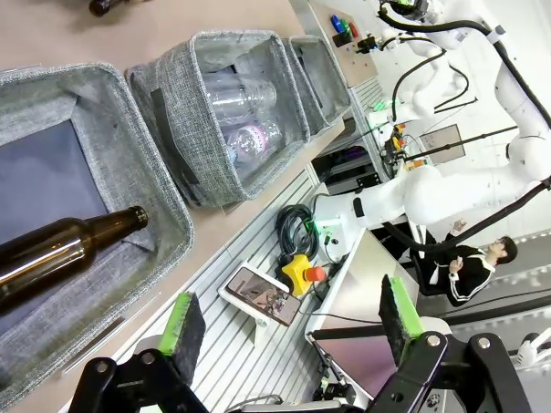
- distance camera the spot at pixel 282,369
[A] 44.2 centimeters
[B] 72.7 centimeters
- B
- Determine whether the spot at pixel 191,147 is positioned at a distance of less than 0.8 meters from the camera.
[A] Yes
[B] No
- A
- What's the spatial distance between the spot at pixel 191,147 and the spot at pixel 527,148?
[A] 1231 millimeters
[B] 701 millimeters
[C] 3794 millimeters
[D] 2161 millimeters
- B
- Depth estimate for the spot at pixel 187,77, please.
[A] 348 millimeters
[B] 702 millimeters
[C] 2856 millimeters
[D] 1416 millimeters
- A
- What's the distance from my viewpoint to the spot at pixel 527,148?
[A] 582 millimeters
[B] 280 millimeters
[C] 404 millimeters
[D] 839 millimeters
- A
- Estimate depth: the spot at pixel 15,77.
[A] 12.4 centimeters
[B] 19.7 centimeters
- B
